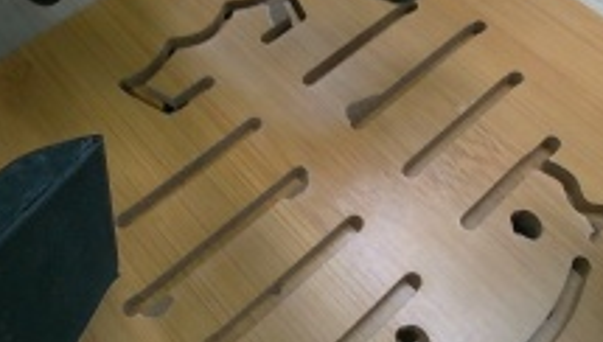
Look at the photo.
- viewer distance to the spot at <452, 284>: 11.3 centimeters.
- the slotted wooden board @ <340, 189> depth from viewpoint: 12.2 centimeters.
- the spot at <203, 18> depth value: 14.2 centimeters.
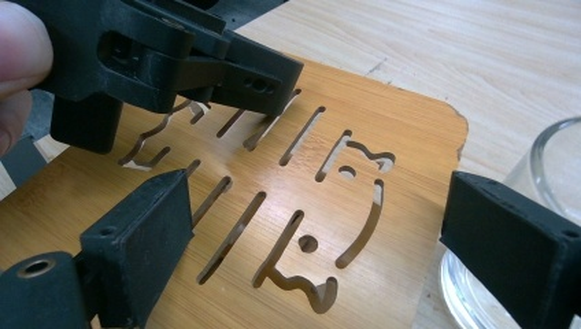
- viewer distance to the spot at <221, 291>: 8.1 centimeters.
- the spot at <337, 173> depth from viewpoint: 10.1 centimeters.
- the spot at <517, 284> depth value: 6.6 centimeters.
